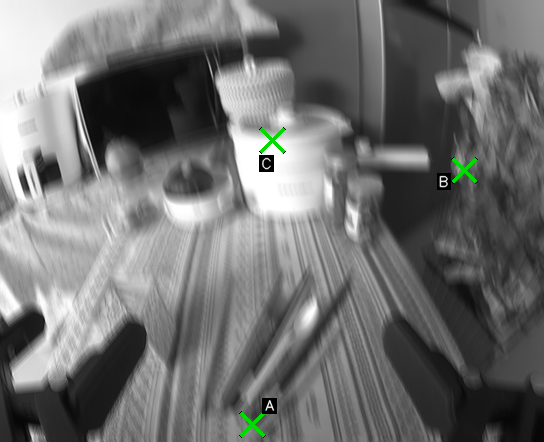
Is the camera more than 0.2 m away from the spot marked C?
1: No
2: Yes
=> 2
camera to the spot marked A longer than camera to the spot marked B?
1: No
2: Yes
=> 1
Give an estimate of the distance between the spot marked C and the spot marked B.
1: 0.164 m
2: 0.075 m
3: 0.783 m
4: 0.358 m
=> 4
